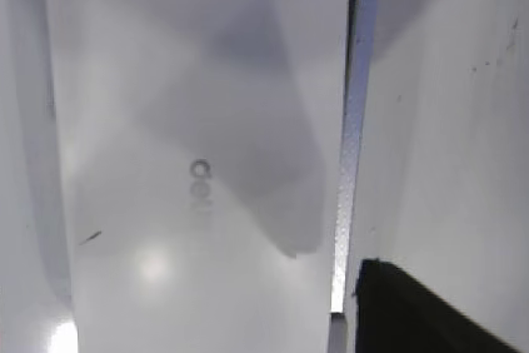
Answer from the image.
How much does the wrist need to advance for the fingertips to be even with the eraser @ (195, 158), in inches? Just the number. 1.1
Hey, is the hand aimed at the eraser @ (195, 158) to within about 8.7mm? no
